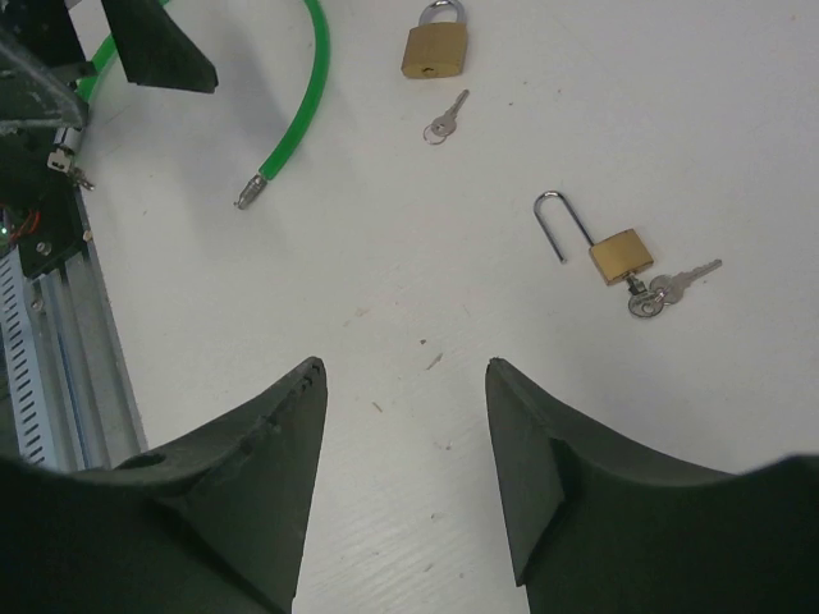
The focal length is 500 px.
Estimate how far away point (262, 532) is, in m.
0.087
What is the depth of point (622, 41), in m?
0.359
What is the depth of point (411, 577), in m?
0.304
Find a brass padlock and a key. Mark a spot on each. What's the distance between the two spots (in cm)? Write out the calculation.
Brass padlock: at (437, 45), depth ≈ 38.8 cm
Key: at (669, 288), depth ≈ 30.1 cm
Offset in the image plane ≈ 23.8 cm
Depth offset = 38.8 - 30.1 = 8.7 cm
Total distance = sqrt(offset in the image plane^2 + depth offset^2) = sqrt(23.8^2 + 8.7^2) = 25.3 cm
